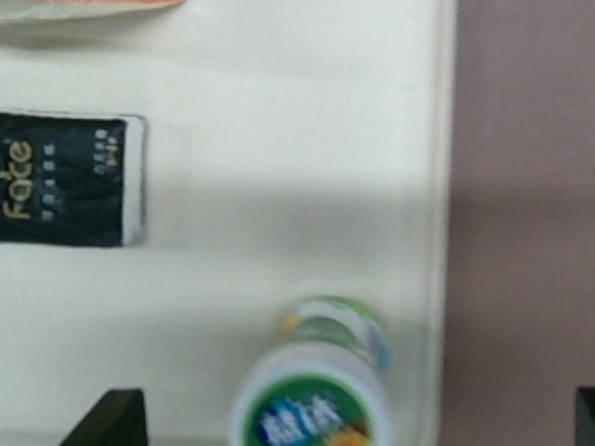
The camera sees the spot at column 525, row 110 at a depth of 312 mm.
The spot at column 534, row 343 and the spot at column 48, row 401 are 223 mm apart.
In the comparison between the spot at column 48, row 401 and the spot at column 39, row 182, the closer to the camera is the spot at column 39, row 182.
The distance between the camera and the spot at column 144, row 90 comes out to 332 mm.
